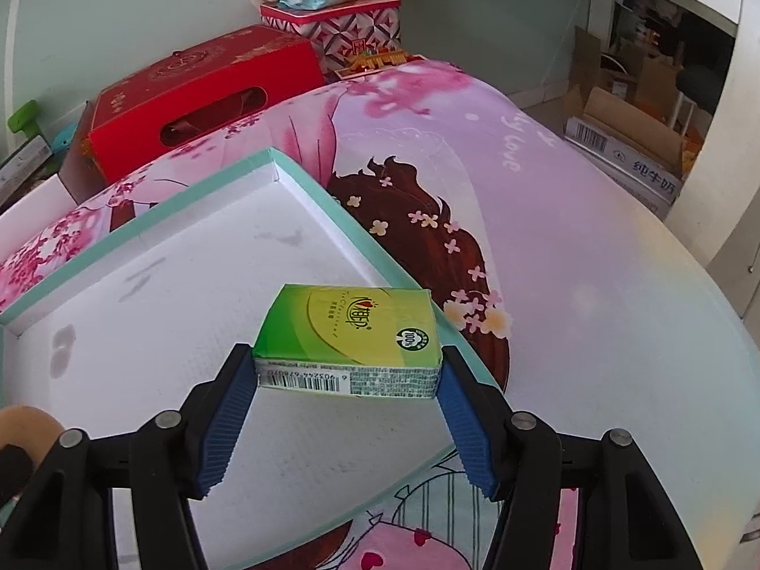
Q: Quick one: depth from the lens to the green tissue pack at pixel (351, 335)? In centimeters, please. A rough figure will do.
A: 11 cm
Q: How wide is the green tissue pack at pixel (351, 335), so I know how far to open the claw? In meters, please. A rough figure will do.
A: 0.04 m
